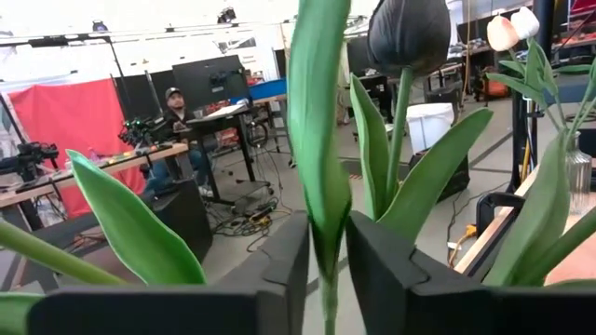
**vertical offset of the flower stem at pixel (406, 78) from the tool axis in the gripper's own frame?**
1.9 inches up

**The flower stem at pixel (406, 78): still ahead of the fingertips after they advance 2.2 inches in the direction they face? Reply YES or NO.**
NO

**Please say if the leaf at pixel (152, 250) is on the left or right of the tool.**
Left

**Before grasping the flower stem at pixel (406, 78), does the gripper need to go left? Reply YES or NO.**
NO

